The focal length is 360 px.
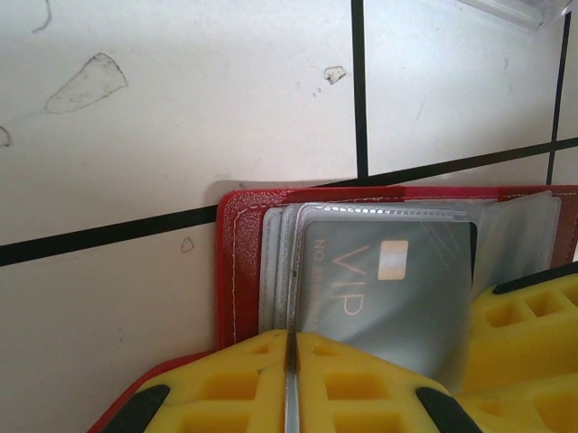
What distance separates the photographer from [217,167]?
8.2cm

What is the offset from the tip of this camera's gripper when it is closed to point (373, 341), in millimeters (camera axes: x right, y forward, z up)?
(22, 3, 1)

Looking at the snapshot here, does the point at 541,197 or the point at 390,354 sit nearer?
the point at 390,354

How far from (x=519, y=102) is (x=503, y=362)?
92 mm

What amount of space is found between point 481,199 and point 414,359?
0.056m

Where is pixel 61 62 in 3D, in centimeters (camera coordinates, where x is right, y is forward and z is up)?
(-4.1, 6.5, 2.9)

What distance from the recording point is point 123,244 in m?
0.076

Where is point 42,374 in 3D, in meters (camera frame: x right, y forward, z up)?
(-0.051, 0.074, -0.033)

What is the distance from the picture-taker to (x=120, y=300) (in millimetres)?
78

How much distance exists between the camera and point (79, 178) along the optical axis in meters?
0.070

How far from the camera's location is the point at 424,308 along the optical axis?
3.99 inches

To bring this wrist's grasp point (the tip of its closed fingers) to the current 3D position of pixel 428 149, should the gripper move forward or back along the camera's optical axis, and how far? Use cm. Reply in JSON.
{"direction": "forward", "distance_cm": 1.9}

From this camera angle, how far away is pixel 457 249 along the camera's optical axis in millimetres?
103

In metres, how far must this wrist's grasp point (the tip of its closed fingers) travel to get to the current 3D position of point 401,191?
0.053

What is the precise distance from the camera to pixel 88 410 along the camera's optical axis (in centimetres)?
8.0

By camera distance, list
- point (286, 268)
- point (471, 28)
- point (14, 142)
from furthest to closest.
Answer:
point (471, 28), point (286, 268), point (14, 142)

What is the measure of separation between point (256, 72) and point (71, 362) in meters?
0.076

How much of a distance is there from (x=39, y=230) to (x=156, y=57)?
41 mm

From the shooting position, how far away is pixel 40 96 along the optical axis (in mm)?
64

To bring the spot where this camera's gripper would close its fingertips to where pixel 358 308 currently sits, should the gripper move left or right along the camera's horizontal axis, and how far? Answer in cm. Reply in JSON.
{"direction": "right", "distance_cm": 1.7}

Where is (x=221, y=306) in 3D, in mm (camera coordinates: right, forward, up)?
(-16, 88, -22)

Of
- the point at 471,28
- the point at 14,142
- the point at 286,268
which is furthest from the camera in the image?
the point at 471,28

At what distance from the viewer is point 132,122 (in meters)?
0.072

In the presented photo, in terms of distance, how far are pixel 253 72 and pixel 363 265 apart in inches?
2.15

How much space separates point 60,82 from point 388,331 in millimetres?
96

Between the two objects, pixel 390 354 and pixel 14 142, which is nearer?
pixel 14 142

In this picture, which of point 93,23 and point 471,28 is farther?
point 471,28
